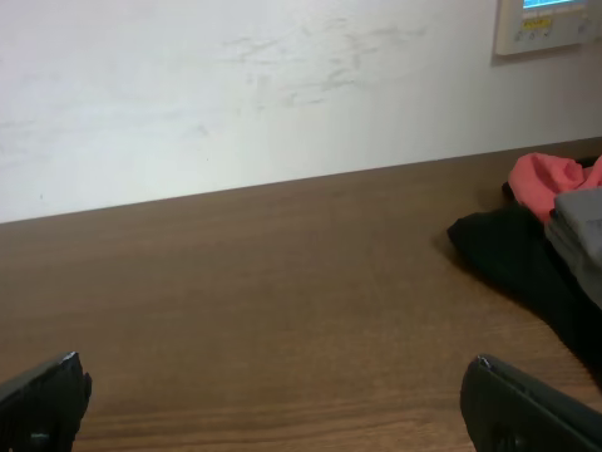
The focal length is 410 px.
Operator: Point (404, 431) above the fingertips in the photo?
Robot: No.
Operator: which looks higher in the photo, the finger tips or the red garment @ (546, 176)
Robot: The red garment @ (546, 176) is higher in the photo.
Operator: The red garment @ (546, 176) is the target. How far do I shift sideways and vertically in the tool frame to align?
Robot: Aligning the claw with the red garment @ (546, 176) in the gripper's own frame takes 28.4 centimeters right and 5.9 centimeters down.
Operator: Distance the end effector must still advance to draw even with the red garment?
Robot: Measured along the approach axis, the fingertips are short of the red garment by 33.7 centimeters.
